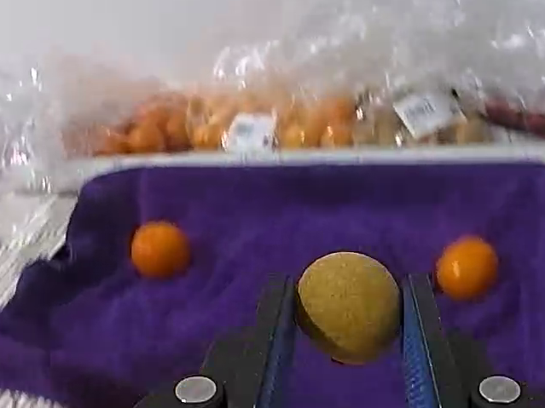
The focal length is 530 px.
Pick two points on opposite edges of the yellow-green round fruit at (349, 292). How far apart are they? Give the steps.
Actual span ~ 2.6 cm
Endpoints: (349, 252), (349, 364)
Span in the image = 364 - 252 = 112 px
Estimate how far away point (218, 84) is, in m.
0.515
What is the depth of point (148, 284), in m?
0.332
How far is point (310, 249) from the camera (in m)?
0.345
